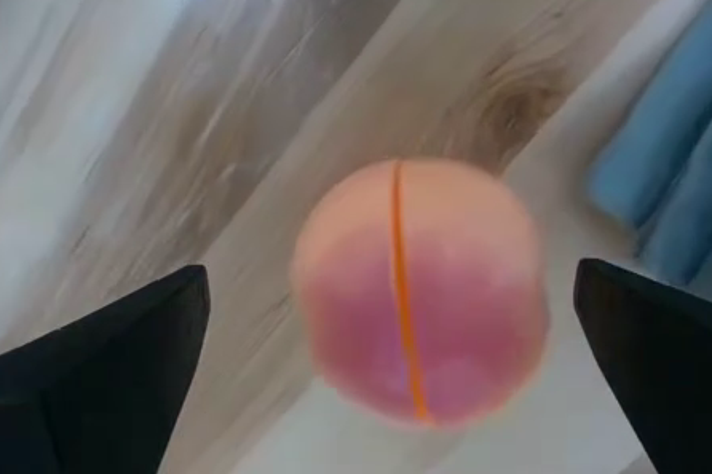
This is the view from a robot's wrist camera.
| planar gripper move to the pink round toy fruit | 0.2 centimeters to the right, then 1.5 centimeters up. |
